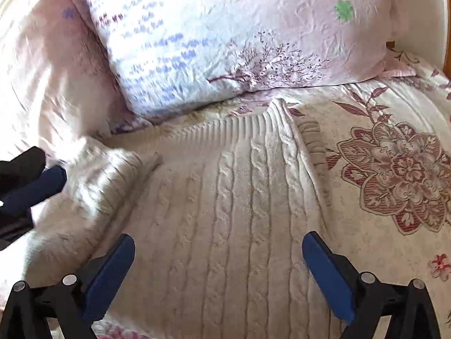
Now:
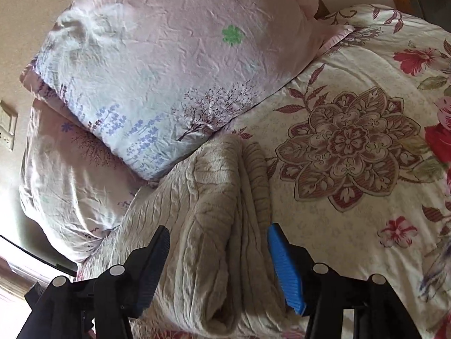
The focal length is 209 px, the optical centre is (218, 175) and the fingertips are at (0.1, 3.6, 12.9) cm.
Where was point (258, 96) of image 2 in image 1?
[320, 79]
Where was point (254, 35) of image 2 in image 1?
[360, 24]
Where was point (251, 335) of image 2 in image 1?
out of view
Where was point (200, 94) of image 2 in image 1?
[274, 42]
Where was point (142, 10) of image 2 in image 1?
out of view
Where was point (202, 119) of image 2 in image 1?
[253, 71]
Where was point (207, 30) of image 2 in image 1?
out of view
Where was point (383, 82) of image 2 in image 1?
[440, 134]
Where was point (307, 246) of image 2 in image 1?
[372, 262]
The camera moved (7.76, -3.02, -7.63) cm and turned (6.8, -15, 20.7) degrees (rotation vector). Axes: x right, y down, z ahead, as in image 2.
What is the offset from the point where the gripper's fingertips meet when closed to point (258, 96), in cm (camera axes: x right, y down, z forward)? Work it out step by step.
Same point in image 1: (320, 79)
Lens distortion: too large to triangulate
Depth by eye ≈ 27.3 cm
Right of the camera ≈ 5.6 cm
Down from the camera ≈ -11.0 cm
Offset = (right, down, depth) - fingertips = (5.6, -11.0, 27.3) - (0.1, 3.6, 12.9) = (5.5, -14.6, 14.4) cm
Between the fingers? no
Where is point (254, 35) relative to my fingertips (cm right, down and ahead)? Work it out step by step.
Same point in image 1: (360, 24)
Lens distortion: too large to triangulate
Depth by eye ≈ 19.8 cm
Right of the camera ≈ 4.2 cm
Down from the camera ≈ -16.0 cm
Offset = (right, down, depth) - fingertips = (4.2, -16.0, 19.8) - (0.1, 3.6, 12.9) = (4.1, -19.6, 6.9) cm
Between the fingers? no
